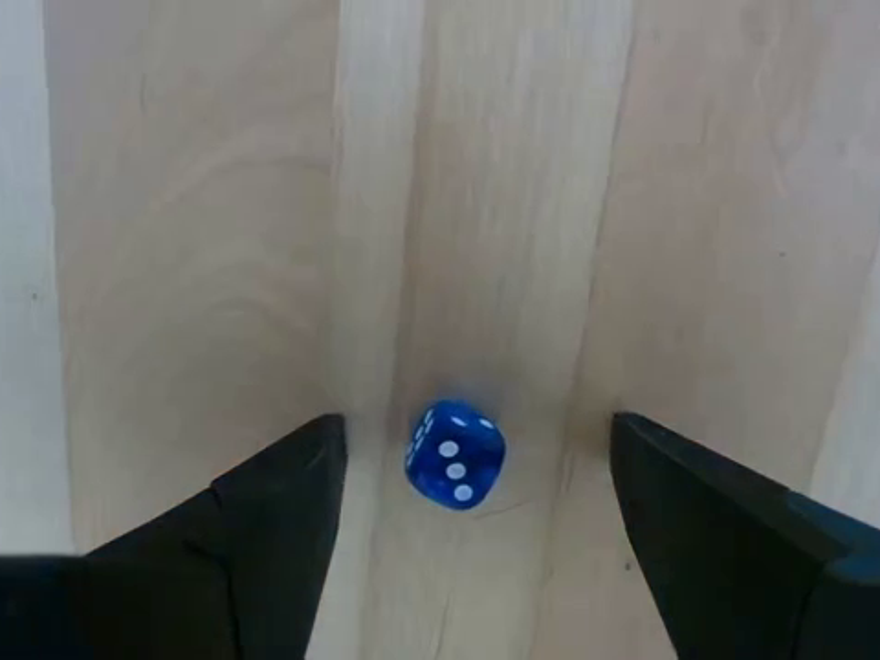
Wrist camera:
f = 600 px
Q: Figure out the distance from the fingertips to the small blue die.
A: 0.009 m
